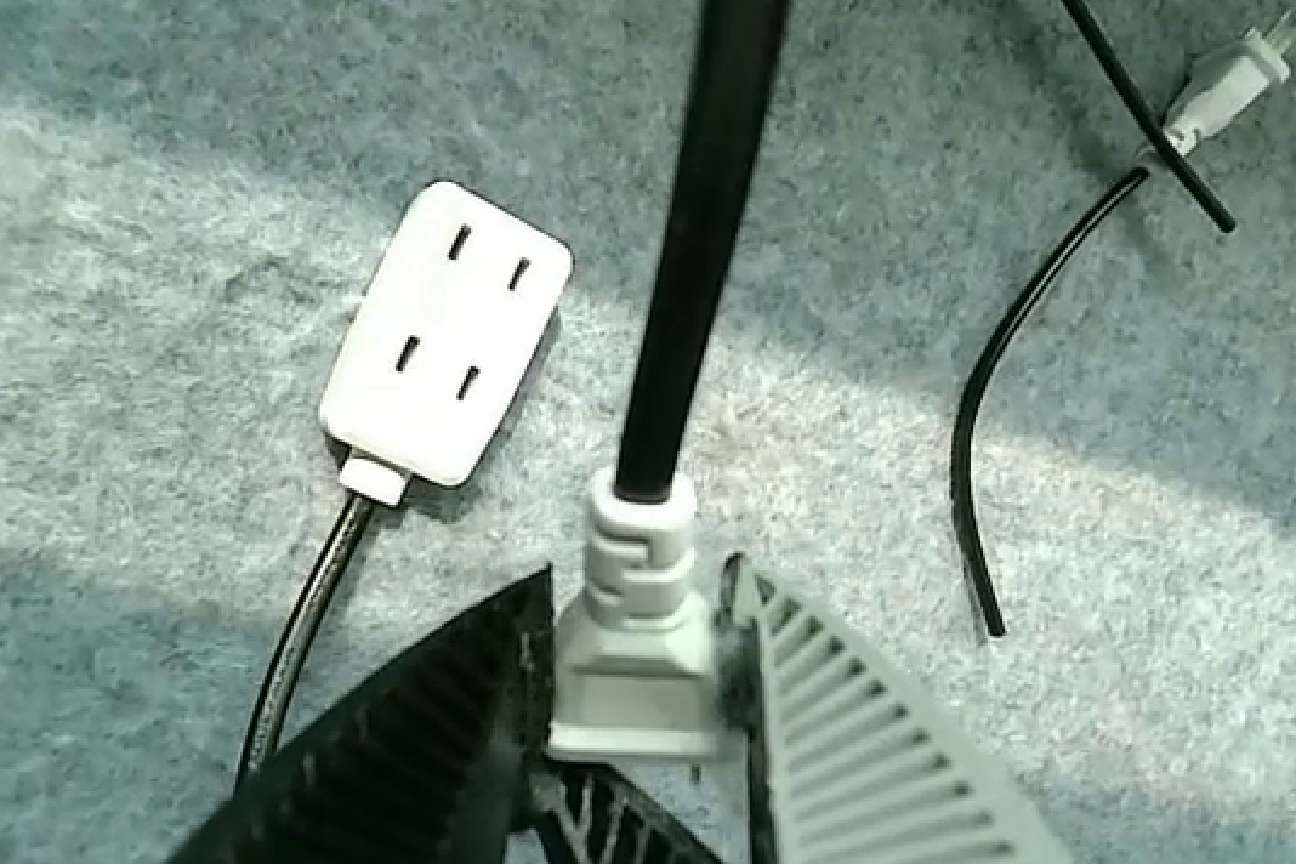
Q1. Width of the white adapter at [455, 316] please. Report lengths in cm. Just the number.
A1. 3.1

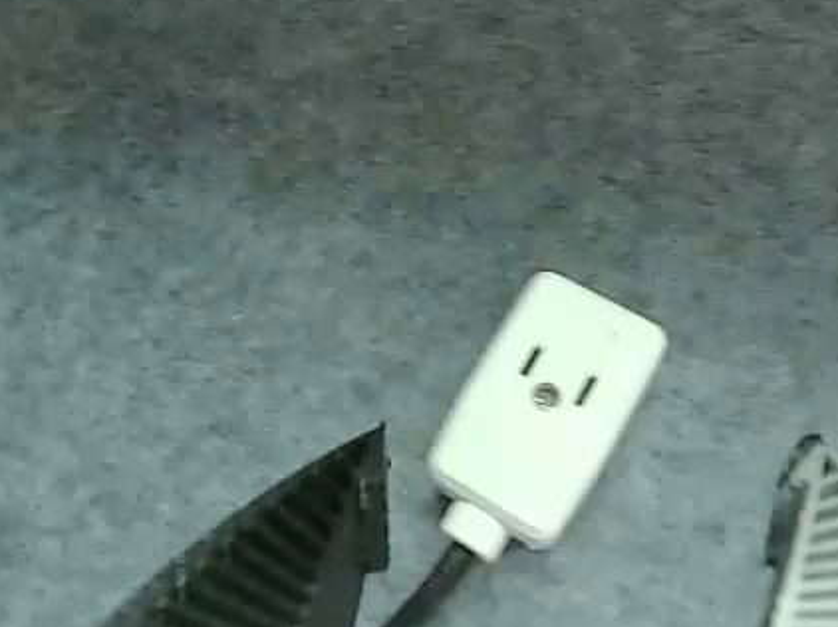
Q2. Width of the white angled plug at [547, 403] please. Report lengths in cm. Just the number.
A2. 3.1

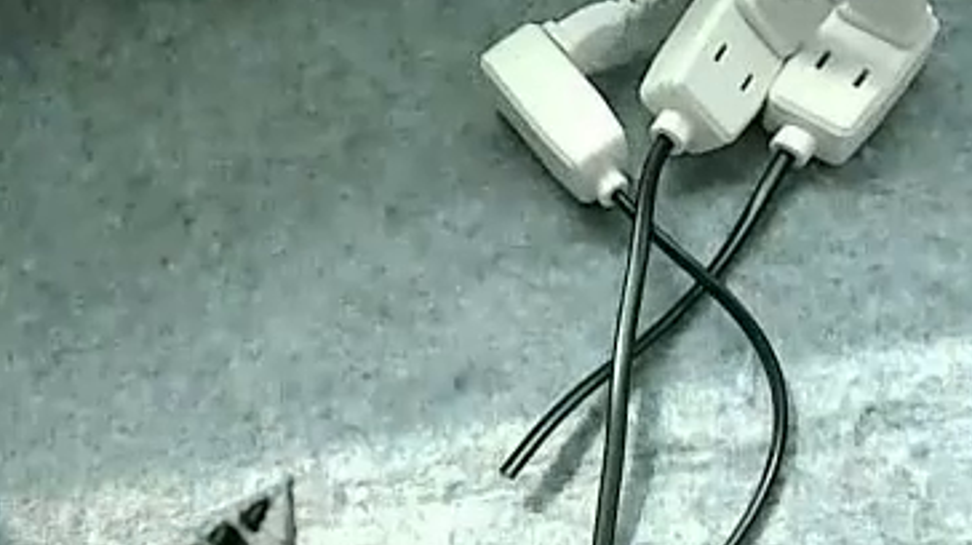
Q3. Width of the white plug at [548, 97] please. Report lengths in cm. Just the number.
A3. 2.3

